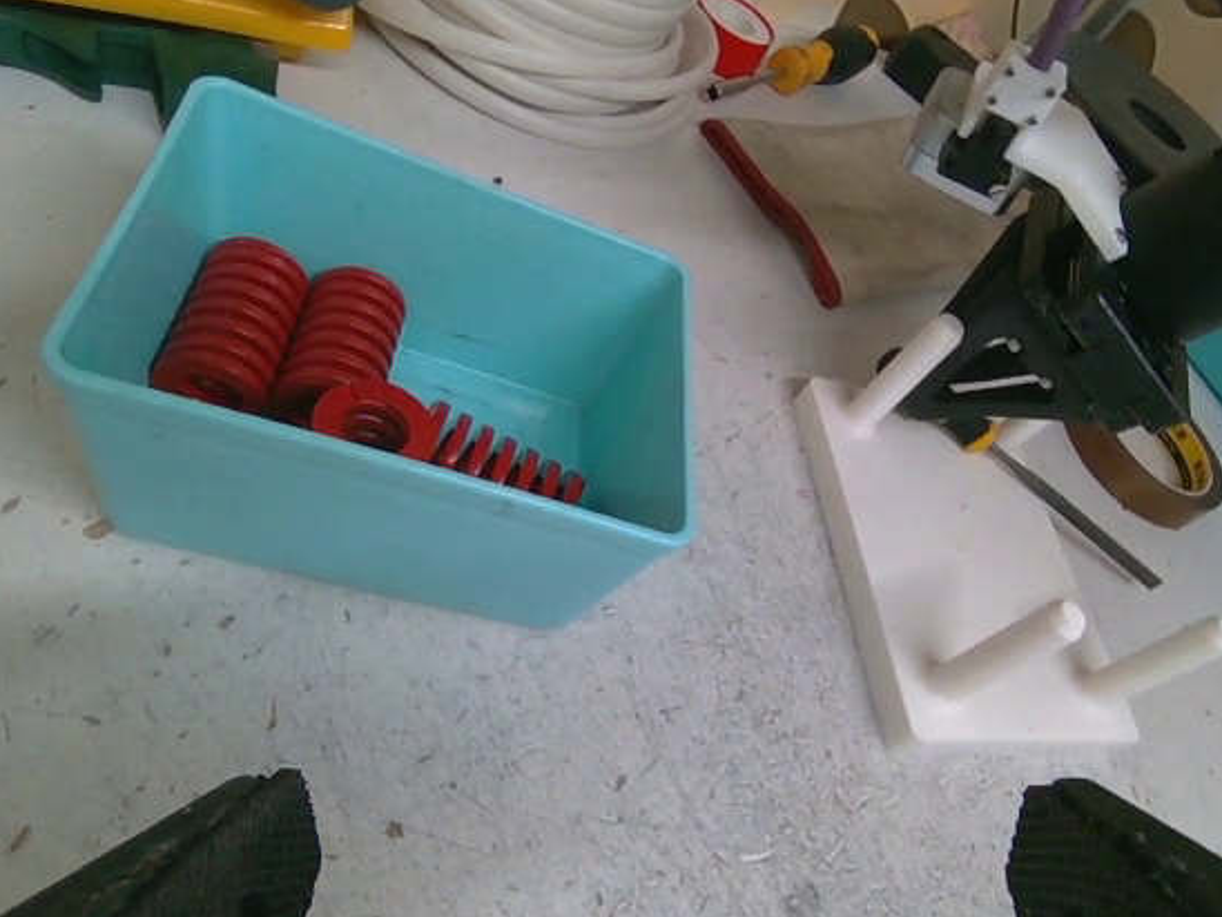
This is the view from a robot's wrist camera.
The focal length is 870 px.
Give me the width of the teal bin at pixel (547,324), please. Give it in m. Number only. 0.142
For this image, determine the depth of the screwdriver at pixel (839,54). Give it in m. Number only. 0.543
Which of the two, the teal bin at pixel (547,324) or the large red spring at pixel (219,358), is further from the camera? teal bin
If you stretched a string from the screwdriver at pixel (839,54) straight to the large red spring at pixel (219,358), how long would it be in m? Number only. 0.464
